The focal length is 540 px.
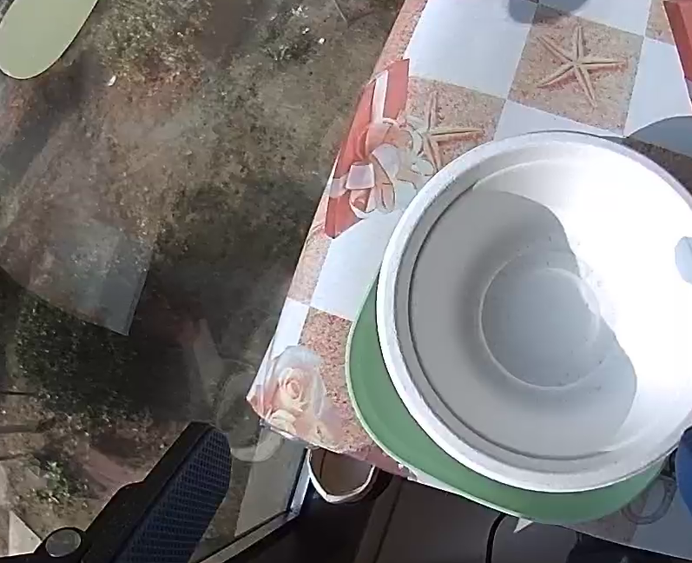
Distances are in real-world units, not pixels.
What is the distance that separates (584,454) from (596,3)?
0.251 meters

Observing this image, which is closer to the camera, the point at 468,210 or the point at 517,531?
the point at 468,210

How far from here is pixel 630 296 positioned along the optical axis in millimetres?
209

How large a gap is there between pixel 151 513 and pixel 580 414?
0.570 feet

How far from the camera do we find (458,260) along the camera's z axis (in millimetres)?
218

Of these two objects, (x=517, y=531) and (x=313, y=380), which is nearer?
(x=313, y=380)

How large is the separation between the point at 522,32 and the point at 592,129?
0.235 ft

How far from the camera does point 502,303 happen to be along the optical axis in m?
0.229

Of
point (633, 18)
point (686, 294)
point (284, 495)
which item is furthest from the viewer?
point (284, 495)

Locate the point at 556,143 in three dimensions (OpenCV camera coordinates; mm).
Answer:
(81, -55, 194)

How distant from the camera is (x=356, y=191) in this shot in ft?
0.932

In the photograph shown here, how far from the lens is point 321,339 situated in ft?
0.909

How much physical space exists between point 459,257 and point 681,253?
9.2 cm

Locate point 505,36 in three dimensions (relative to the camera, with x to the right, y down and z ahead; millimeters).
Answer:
(85, -139, 271)

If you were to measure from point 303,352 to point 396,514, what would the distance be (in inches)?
23.32

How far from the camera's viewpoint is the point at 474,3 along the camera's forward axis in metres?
0.279

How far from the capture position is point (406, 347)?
0.194 m

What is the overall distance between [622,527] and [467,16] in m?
0.291

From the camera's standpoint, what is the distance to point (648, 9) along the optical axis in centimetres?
24.9

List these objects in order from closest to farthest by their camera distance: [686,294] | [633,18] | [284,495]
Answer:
[686,294]
[633,18]
[284,495]

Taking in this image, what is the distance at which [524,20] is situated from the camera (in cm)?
26.9

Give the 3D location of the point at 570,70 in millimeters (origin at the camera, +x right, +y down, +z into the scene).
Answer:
(119, -117, 259)

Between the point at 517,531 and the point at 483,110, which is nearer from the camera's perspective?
the point at 483,110
